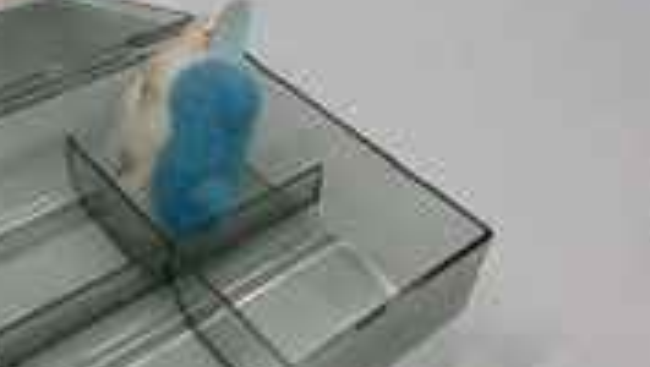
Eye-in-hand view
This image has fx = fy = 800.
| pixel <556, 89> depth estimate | 14.2 inches |
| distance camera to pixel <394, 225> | 9.7 inches |
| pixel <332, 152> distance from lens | 10.0 inches |
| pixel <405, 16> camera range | 15.5 inches |
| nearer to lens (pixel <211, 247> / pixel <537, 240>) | pixel <211, 247> |
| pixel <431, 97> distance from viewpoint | 13.6 inches |
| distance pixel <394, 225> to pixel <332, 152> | 1.2 inches |
